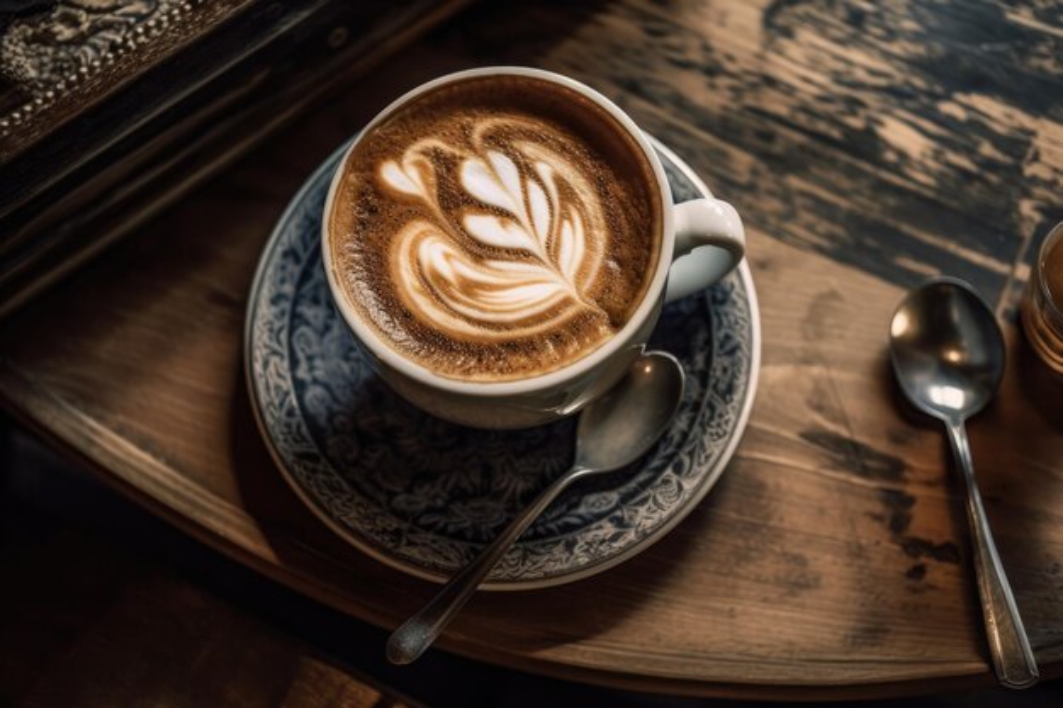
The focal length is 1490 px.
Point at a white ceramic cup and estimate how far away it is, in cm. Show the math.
Position in the image: (590, 376)
Opposite edges: (382, 376), (736, 213)
Apparent size = √((736 − 382)² + (376 − 213)²) = 390 px
True size ≈ 10.6 cm
Distance = focal length × true size ÷ apparent size = 1490 × 10.6 ÷ 390 = 40.5 cm
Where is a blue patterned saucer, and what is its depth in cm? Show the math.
Position in the image: (459, 467)
Opposite edges: (255, 401), (729, 457)
Apparent size = √((729 − 255)² + (457 − 401)²) = 477 px
True size ≈ 14.1 cm
Distance = focal length × true size ÷ apparent size = 1490 × 14.1 ÷ 477 = 44.0 cm
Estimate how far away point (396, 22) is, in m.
0.49
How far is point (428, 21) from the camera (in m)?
0.50
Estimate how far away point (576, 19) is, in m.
0.50
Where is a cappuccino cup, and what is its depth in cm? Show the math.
Position in the image: (511, 247)
Opposite edges: (321, 247), (742, 243)
Apparent size = √((742 − 321)² + (247 − 243)²) = 421 px
True size ≈ 11.8 cm
Distance = focal length × true size ÷ apparent size = 1490 × 11.8 ÷ 421 = 41.8 cm
